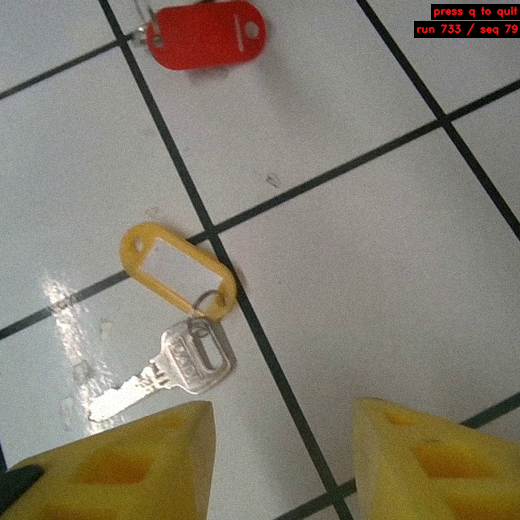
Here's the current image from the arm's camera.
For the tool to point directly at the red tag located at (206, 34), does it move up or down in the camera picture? up
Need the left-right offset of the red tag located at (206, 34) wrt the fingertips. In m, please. 0.030m left
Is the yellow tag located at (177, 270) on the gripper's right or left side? left
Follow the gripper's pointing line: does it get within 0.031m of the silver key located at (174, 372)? no
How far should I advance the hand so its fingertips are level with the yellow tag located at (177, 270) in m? 0.073m
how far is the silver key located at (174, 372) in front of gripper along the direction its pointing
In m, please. 0.049m
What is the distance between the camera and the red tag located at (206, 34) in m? 0.173m
